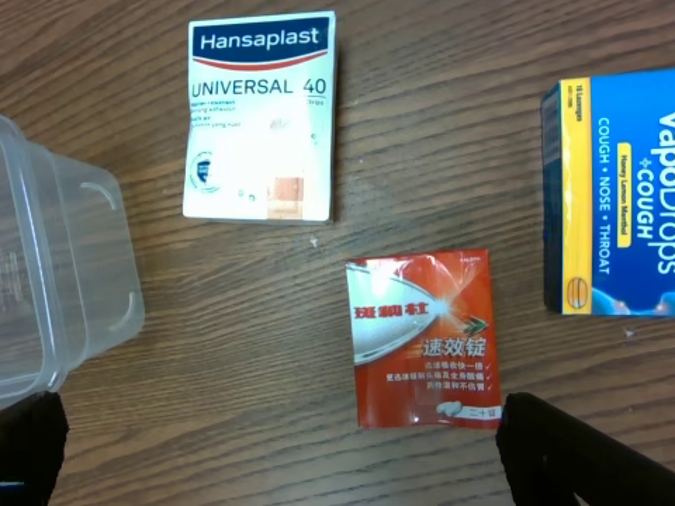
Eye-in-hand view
Q1. Relative to my gripper, is the box at pixel (x=634, y=125) on the left or the right?
A1. right

Q2. fingertips to the box at pixel (x=634, y=125), forward component along the gripper's pointing direction only (centimetres)?
A2. ~14.0 centimeters

Q3. you need to point at the box at pixel (x=634, y=125) - up or down in your camera picture?
A3. up

